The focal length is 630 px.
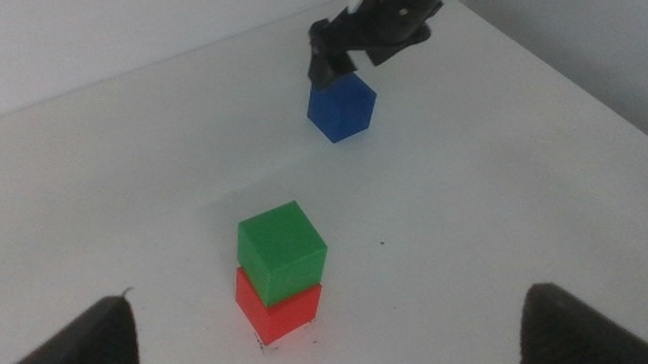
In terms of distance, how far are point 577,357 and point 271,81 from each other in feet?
2.11

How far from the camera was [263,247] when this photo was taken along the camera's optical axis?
45.0 centimetres

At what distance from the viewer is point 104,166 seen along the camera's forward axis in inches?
24.52

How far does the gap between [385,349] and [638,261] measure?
0.865 ft

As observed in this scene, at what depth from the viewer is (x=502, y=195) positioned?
63.4 cm

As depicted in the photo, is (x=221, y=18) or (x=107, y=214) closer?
(x=107, y=214)

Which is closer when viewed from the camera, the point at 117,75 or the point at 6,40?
the point at 6,40

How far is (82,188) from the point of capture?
1.980 ft

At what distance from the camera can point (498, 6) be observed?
1041 millimetres

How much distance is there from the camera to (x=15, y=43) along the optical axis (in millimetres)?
613

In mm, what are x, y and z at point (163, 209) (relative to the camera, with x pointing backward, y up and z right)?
(-594, -26, -152)

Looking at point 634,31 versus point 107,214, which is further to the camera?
point 634,31

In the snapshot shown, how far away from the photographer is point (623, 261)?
59.6 centimetres

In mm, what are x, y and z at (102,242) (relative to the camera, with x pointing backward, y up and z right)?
(-567, -55, -200)

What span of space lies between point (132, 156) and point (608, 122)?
51.8 cm

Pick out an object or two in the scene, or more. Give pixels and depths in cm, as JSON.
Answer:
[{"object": "blue cube", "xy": [341, 106], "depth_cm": 63.6}]

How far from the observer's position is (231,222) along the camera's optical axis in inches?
23.21

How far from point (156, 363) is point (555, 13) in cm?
77.4
